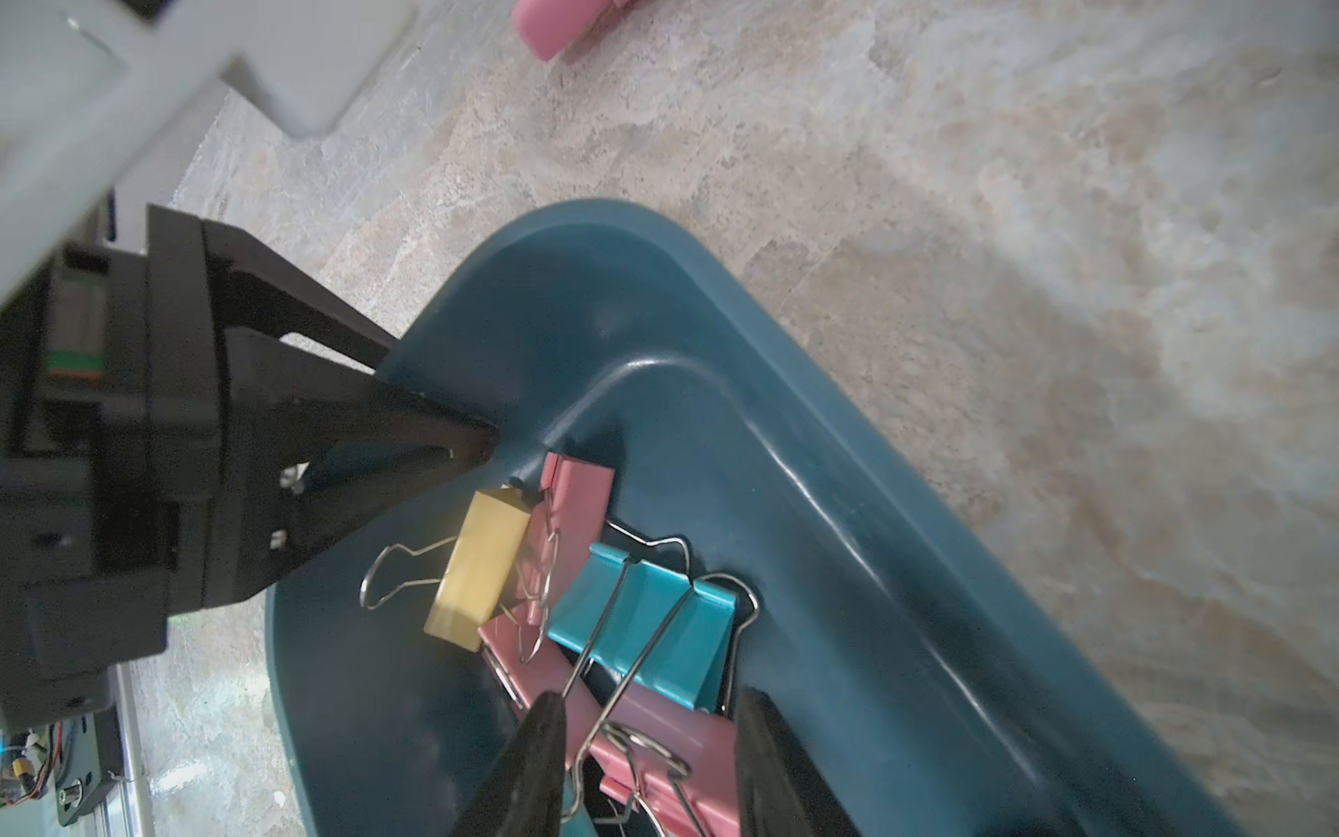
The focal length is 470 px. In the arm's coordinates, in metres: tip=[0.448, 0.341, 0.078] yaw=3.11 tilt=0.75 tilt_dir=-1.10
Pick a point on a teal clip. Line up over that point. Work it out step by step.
Teal clip: pixel (681, 669)
Going straight down, the gripper lands at: (707, 666)
Offset right in the image ≈ -0.007 m
Offset up in the image ≈ -0.001 m
Image right, in the arm's axes = (cos(yaw), sin(yaw)) = (cos(3.11), sin(3.11)) = (-1.000, 0.032)
Image up, in the arm's axes = (-sin(yaw), cos(yaw)) = (-0.032, -1.000)
Move = offset right × image right + offset up × image up = -0.007 × (-1.000, 0.032) + (-0.001) × (-0.032, -1.000) = (0.007, 0.001) m
Target = tip + move = (0.448, 0.341) + (0.007, 0.001) = (0.455, 0.342) m
Length of the move = √(0.007² + 0.001²) = 0.007 m
Lined up already (within 0.02 m)? 0.007 < 0.02, so yes
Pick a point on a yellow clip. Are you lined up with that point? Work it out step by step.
Yellow clip: pixel (490, 538)
Going straight down, the gripper lands at: (707, 666)
Offset right in the image ≈ -0.075 m
Offset up in the image ≈ 0.031 m
Image right, in the arm's axes = (cos(yaw), sin(yaw)) = (cos(3.11), sin(3.11)) = (-1.000, 0.032)
Image up, in the arm's axes = (-sin(yaw), cos(yaw)) = (-0.032, -1.000)
Move = offset right × image right + offset up × image up = -0.075 × (-1.000, 0.032) + 0.031 × (-0.032, -1.000) = (0.074, -0.033) m
Target = tip + move = (0.448, 0.341) + (0.074, -0.033) = (0.522, 0.308) m
Length of the move = √(0.074² + (-0.033)²) = 0.081 m
Lined up (within 0.02 m)? 0.081 ≥ 0.02, so no
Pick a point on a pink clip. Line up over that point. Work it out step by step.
Pink clip: pixel (569, 513)
Going straight down, the gripper lands at: (707, 666)
Offset right in the image ≈ -0.046 m
Offset up in the image ≈ 0.039 m
Image right, in the arm's axes = (cos(yaw), sin(yaw)) = (cos(3.11), sin(3.11)) = (-1.000, 0.032)
Image up, in the arm's axes = (-sin(yaw), cos(yaw)) = (-0.032, -1.000)
Move = offset right × image right + offset up × image up = -0.046 × (-1.000, 0.032) + 0.039 × (-0.032, -1.000) = (0.045, -0.040) m
Target = tip + move = (0.448, 0.341) + (0.045, -0.040) = (0.493, 0.301) m
Length of the move = √(0.045² + (-0.040)²) = 0.060 m
Lined up already (within 0.02 m)? 0.060 ≥ 0.02, so no
